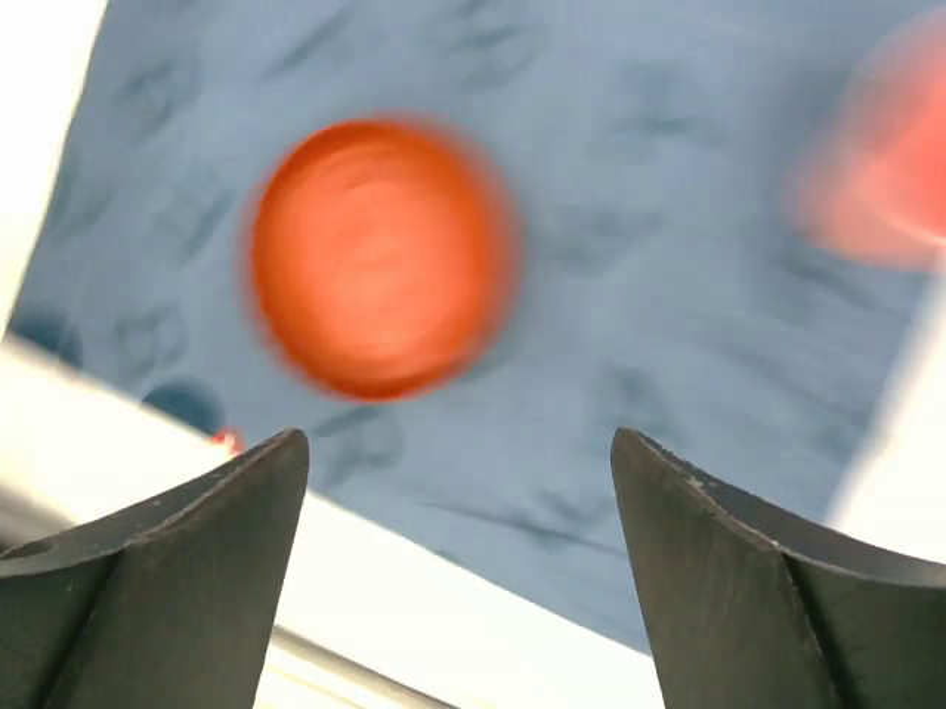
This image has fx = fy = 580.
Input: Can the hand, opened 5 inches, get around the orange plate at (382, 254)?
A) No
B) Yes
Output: A)
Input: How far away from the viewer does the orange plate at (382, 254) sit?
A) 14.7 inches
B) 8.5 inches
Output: A)
